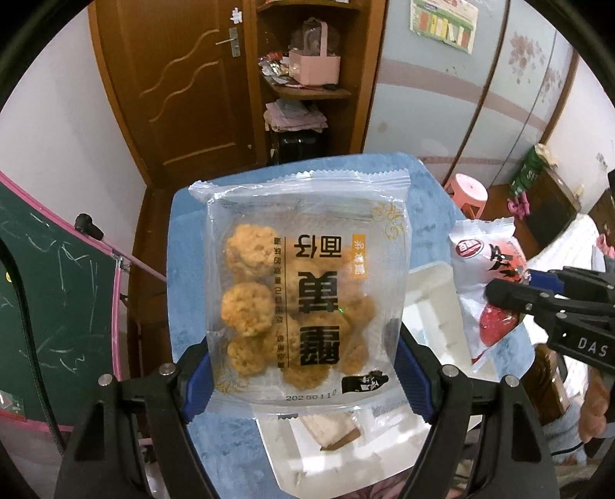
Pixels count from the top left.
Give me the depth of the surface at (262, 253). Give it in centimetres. Depth: 9 cm.
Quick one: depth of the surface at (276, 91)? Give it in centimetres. Roughly 78 cm from the viewpoint.
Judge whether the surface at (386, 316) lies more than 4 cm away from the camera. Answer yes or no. Yes.
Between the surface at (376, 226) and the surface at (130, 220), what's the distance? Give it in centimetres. Around 150 cm.
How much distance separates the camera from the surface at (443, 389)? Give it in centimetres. Roughly 6 cm from the viewpoint.
